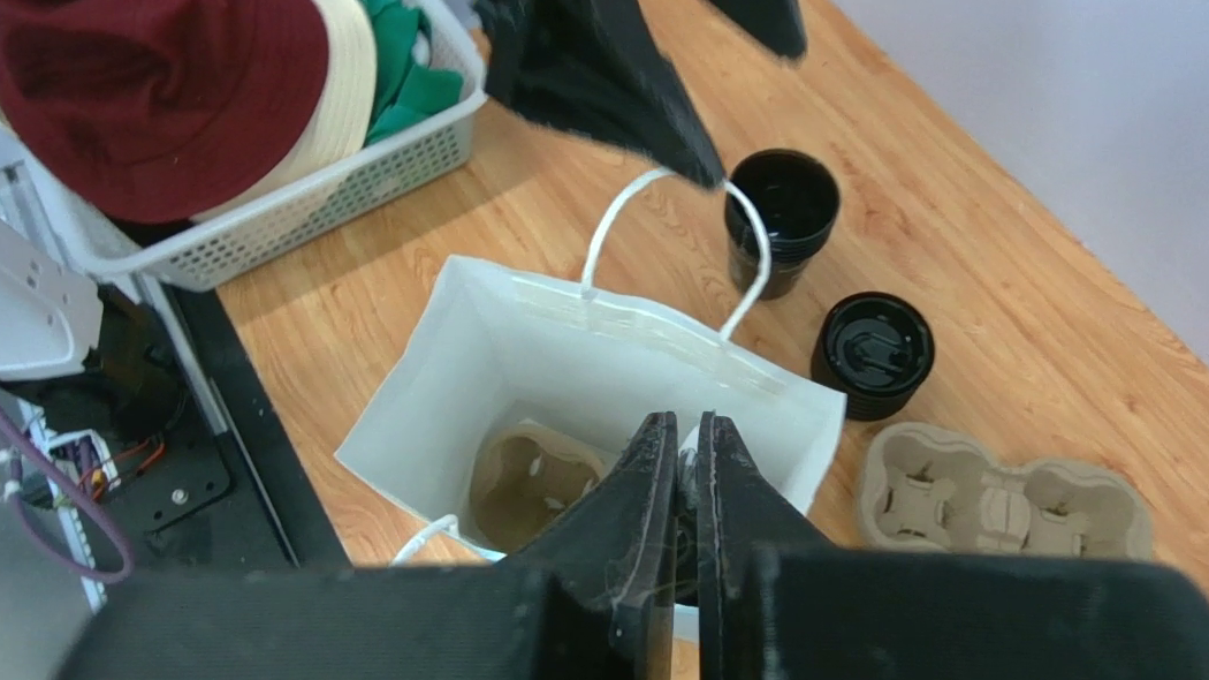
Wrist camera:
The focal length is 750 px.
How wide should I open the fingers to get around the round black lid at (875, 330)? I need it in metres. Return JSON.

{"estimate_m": 0.086}

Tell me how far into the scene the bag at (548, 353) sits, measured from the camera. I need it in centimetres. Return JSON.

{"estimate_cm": 44.3}

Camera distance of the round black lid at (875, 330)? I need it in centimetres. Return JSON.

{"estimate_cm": 60.3}

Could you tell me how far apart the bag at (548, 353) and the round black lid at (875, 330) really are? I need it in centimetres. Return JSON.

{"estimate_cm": 28.6}

